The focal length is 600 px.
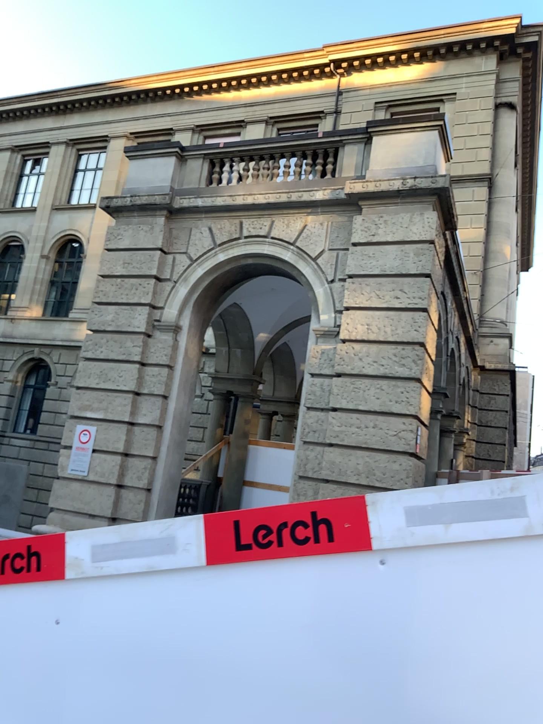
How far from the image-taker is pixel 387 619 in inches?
62.8

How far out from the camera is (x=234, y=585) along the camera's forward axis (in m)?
1.76

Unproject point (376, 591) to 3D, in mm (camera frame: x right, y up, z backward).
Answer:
(284, -637, -1622)

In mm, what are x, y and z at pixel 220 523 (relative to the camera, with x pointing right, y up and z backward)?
(-150, -507, -1808)

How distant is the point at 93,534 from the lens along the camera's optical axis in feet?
6.36

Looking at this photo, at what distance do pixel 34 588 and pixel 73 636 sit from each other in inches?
8.4

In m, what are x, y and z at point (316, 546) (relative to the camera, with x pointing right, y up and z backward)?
(0.13, -0.54, -1.70)

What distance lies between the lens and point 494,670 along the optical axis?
58.2 inches

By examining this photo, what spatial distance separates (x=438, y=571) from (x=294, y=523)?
0.41 m

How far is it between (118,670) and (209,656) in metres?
0.31

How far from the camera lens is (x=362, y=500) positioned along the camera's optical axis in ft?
5.48

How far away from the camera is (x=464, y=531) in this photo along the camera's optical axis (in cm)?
158

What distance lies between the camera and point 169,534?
6.04 ft

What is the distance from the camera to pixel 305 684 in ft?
5.32

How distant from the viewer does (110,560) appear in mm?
1894
